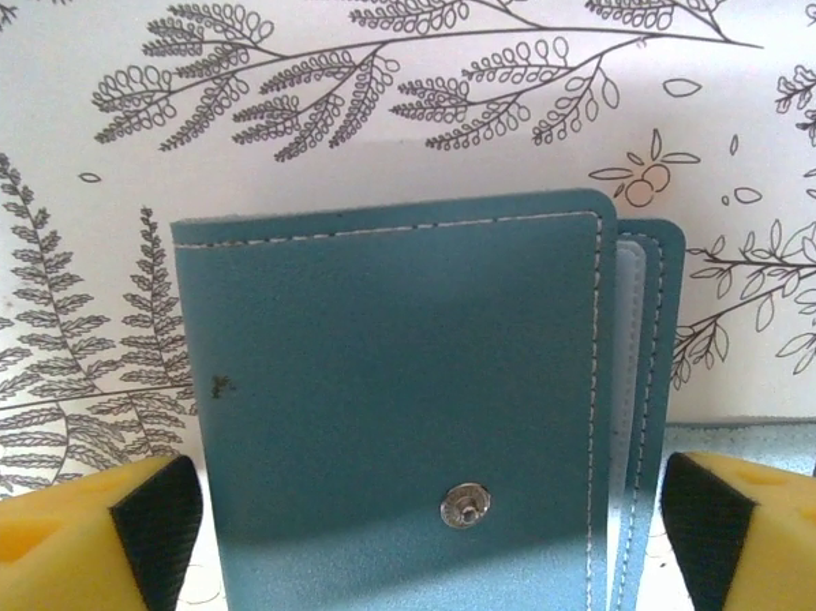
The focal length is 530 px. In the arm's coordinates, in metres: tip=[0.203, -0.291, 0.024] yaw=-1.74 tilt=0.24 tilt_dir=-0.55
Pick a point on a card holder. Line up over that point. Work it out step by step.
Card holder: pixel (388, 367)
Where the gripper would land: (431, 479)
Gap right in the picture ≈ -0.007 m
Gap up in the picture ≈ 0.024 m
Picture right, in the arm's axes = (cos(yaw), sin(yaw)) = (cos(-1.74), sin(-1.74)) = (-0.168, -0.986)
Picture up, in the arm's axes = (-sin(yaw), cos(yaw)) = (0.986, -0.168)
Move = gap right × picture right + gap up × picture up = -0.007 × (-0.168, -0.986) + 0.024 × (0.986, -0.168) = (0.025, 0.003) m
Goal = tip + move = (0.203, -0.291) + (0.025, 0.003) = (0.228, -0.288) m
Distance to move = √(0.025² + 0.003²) = 0.025 m
Already lined up (within 0.02 m)? 0.025 ≥ 0.02, so no
